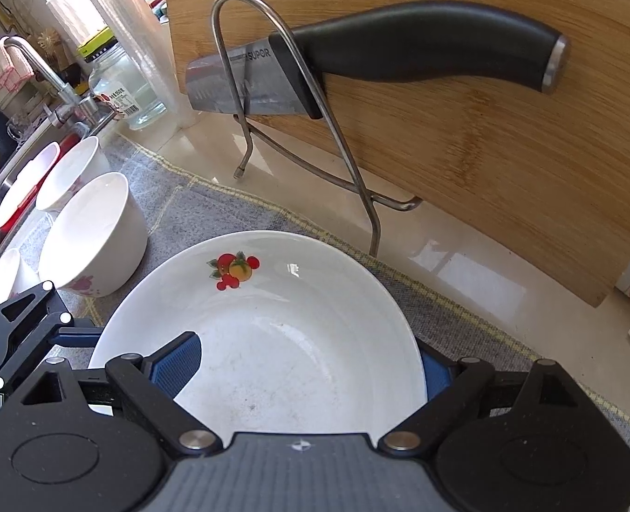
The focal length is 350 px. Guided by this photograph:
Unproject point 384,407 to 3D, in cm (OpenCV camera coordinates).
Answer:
(2.5, 5.4, 11.4)

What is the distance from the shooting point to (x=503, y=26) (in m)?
0.065

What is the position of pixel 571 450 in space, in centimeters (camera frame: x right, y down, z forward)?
(4.9, 3.6, 4.4)

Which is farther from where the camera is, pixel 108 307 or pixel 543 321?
pixel 108 307

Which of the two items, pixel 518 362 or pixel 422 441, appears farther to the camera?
pixel 518 362

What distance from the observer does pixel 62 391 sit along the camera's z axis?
6.4 centimetres

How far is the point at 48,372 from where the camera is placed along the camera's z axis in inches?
2.76

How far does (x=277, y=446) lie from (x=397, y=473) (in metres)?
0.022

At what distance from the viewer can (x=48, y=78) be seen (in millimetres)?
499

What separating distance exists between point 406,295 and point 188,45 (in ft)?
0.823

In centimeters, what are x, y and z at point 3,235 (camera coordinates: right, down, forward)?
(-57.6, -4.1, 44.8)

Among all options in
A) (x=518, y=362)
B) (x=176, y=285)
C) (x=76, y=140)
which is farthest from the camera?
(x=76, y=140)

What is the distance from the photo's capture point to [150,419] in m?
0.060

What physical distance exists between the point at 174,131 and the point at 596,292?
1.352 feet

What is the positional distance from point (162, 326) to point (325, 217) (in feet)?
0.392

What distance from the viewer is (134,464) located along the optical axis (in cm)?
4.6

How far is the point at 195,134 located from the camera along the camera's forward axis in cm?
34.2

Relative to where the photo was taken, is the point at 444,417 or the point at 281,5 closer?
the point at 444,417

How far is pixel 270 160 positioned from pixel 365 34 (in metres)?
0.180

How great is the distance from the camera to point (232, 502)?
1.63 inches

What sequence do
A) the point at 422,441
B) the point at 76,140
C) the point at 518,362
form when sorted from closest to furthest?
the point at 422,441, the point at 518,362, the point at 76,140

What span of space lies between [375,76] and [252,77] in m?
0.099

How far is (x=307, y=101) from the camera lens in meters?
0.156
